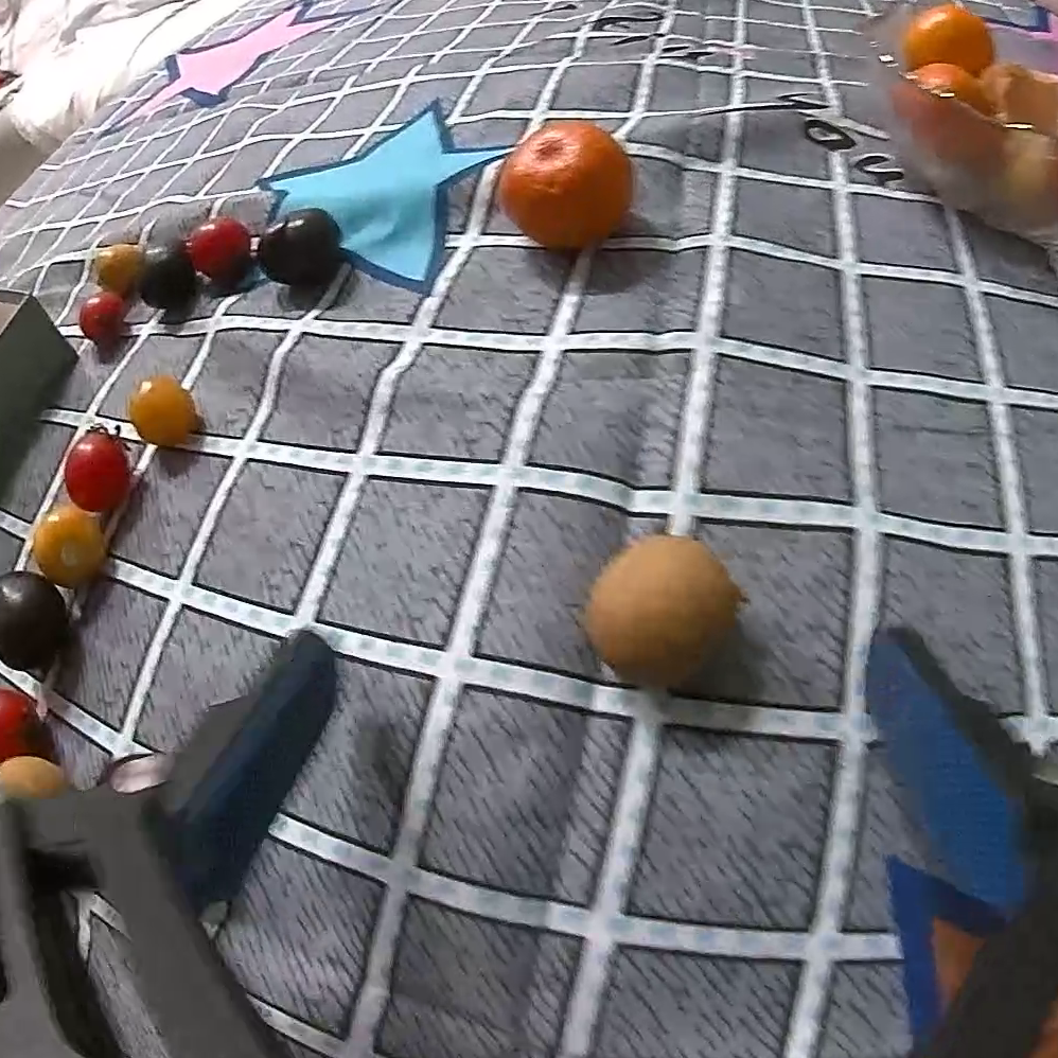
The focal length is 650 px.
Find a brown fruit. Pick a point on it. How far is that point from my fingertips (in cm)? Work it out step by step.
Where the fingertips would meet: at (605, 632), depth ≈ 12.9 cm
Brown fruit: at (662, 622), depth ≈ 10.4 cm
Forward = object depth - fingertip depth = 10.4 - 12.9 = -2.5 cm
Right of the fingertips ≈ 0.9 cm
Down from the fingertips ≈ -0.9 cm
Straight-line distance = √(forward² + right² + down²) = √((-2.5)² + 0.9² + (-0.9)²) = 2.8 cm
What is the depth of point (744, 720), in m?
0.111
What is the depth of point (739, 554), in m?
0.129
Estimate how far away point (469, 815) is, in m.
0.104
